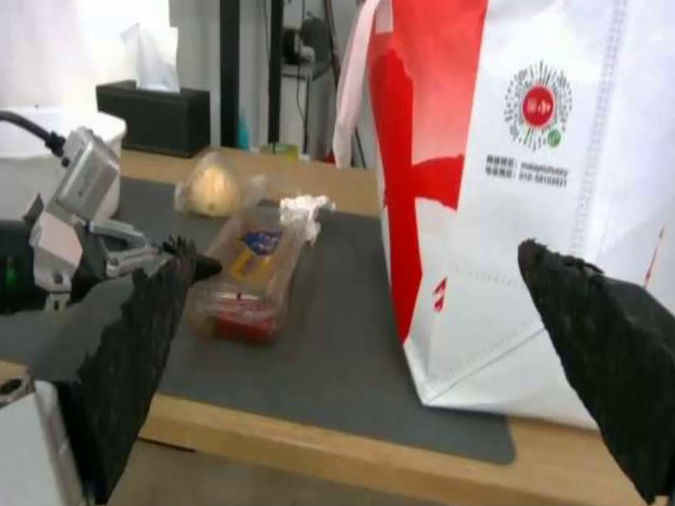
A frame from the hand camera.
Question: Find the difference in distance from the camera, pixel (593, 125) versus pixel (92, 442).
[a] 8.2 inches
[b] 5.3 inches
Answer: [a]

Question: Which of pixel (456, 176) and pixel (158, 492) is the camera farther from?
[a] pixel (158, 492)
[b] pixel (456, 176)
Answer: [a]

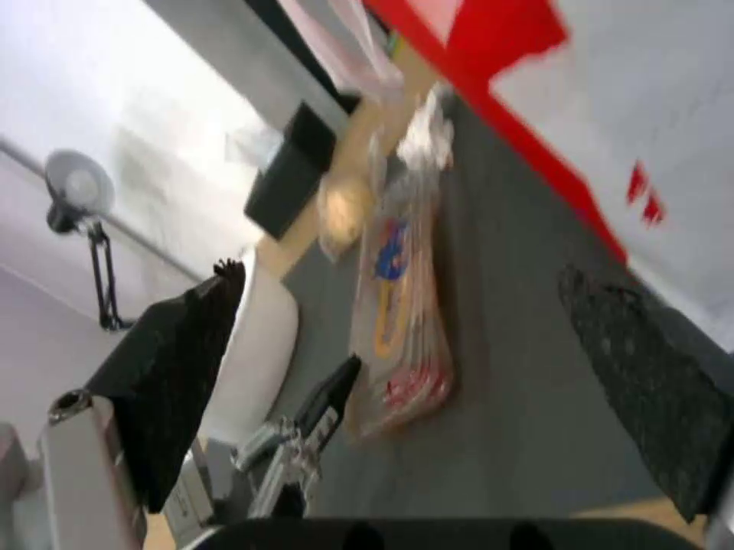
Question: Which of pixel (360, 461) and pixel (295, 131) is the camera farther from?
[a] pixel (360, 461)
[b] pixel (295, 131)
Answer: [b]

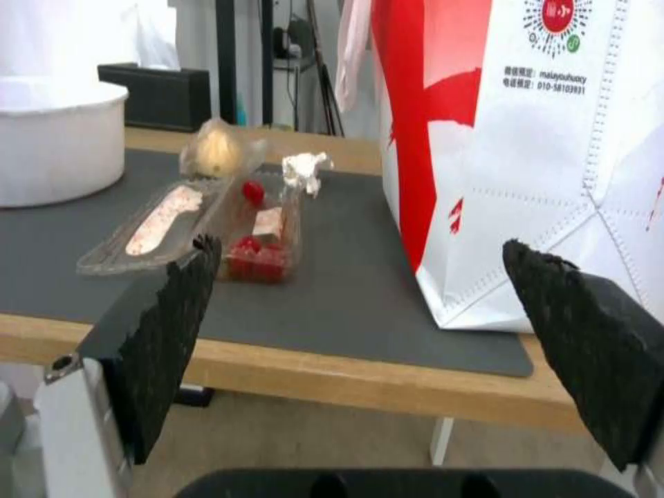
Question: Which of pixel (46, 180) and pixel (97, 352) is the camera farther from?
[a] pixel (46, 180)
[b] pixel (97, 352)
Answer: [a]

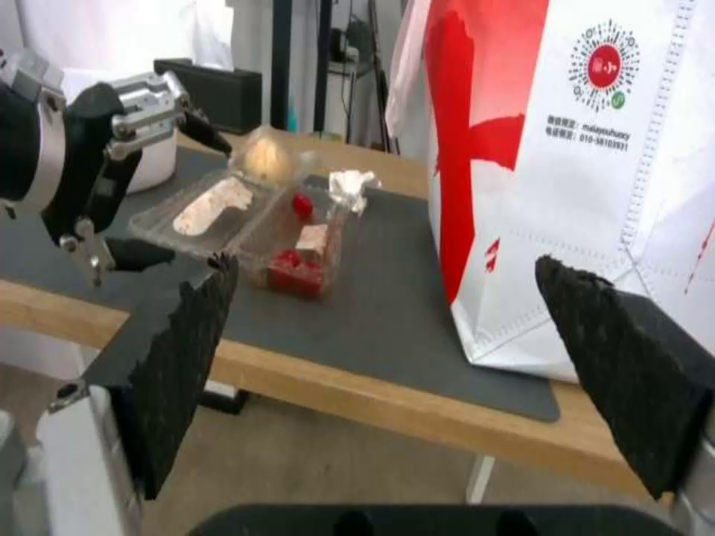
Question: Which of pixel (32, 351) and pixel (101, 310) is the camera farther from?
[a] pixel (32, 351)
[b] pixel (101, 310)
Answer: [a]

